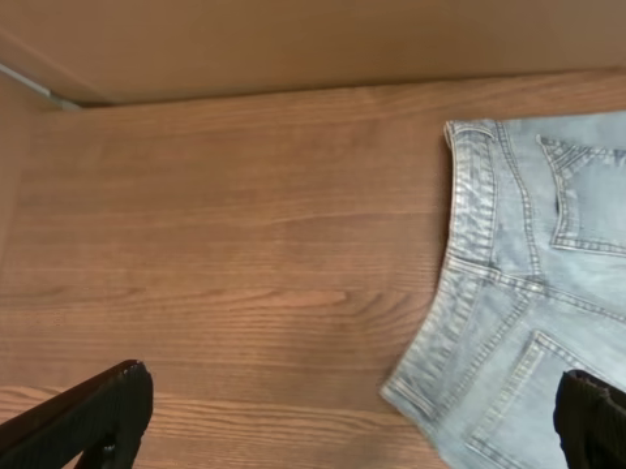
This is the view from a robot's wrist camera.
<question>how far away is the surface at (x=262, y=71) from the surface at (x=162, y=421)
Answer in cm. Digits only.</question>
<answer>42.1</answer>
<question>What is the distance between the camera and the surface at (x=273, y=160), in cm? Digits only.</question>
<answer>53.4</answer>
<question>Quick sanity check: the surface at (x=162, y=421) more than 90 centimeters out from the camera?</question>
<answer>nope</answer>
